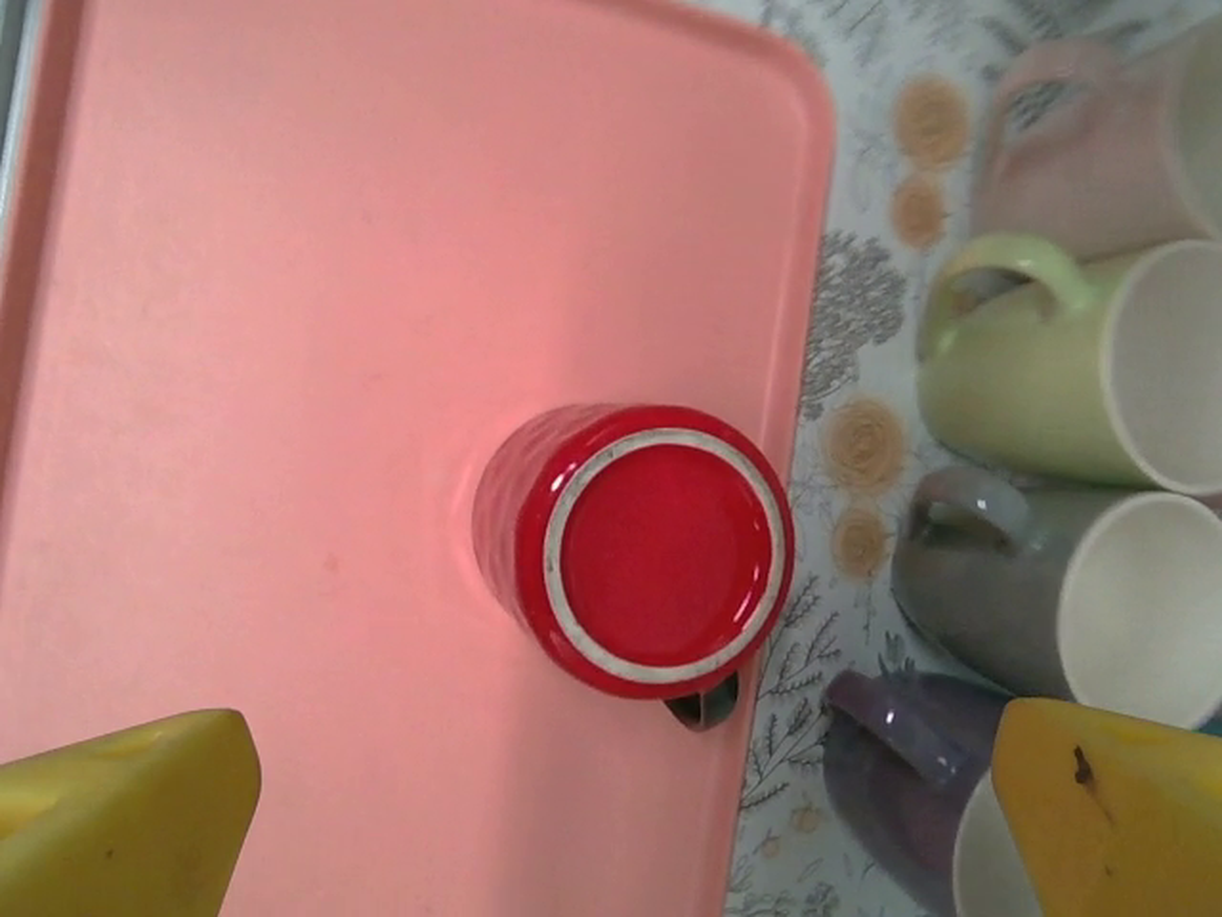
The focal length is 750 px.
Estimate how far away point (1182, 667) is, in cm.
25.0
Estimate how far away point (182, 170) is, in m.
0.241
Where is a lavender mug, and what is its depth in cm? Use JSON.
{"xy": [909, 736], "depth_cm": 24.8}
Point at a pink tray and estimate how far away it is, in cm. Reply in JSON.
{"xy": [354, 234], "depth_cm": 25.7}
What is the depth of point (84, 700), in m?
0.236
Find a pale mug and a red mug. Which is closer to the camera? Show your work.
Pale mug: at (1114, 172), depth ≈ 24.7 cm
Red mug: at (634, 526), depth ≈ 20.1 cm
Comparison: 20.1 < 24.7
Answer: red mug
